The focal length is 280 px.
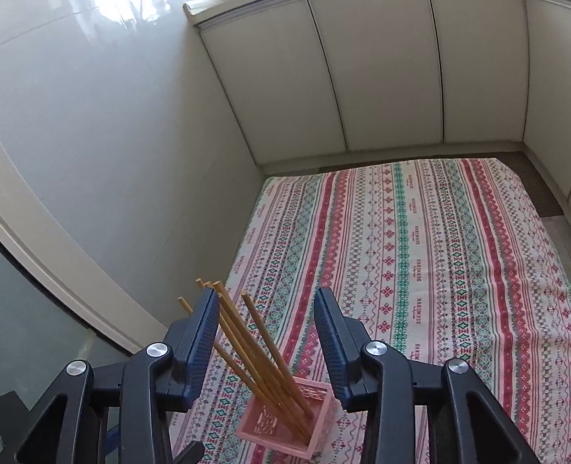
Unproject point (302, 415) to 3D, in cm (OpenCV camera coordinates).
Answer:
(2.1, 20.3, 26.4)

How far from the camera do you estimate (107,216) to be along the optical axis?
1.597 feet

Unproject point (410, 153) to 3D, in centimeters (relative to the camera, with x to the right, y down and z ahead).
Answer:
(50.9, -31.2, 103.1)

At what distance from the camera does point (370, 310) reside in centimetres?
38.6

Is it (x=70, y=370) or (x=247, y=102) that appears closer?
(x=70, y=370)

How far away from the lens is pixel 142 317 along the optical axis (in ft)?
1.366

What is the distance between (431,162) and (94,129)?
719mm

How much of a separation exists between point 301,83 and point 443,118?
554mm

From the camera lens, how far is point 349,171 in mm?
610

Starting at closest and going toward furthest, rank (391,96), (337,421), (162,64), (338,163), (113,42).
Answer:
1. (337,421)
2. (113,42)
3. (162,64)
4. (391,96)
5. (338,163)

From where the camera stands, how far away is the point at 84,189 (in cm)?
43.2

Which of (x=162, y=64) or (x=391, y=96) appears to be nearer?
(x=162, y=64)

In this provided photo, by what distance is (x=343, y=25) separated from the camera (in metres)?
0.713

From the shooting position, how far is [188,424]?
31.7cm

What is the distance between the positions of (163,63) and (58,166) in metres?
0.456

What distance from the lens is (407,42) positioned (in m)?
0.709

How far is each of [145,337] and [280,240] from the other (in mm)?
304
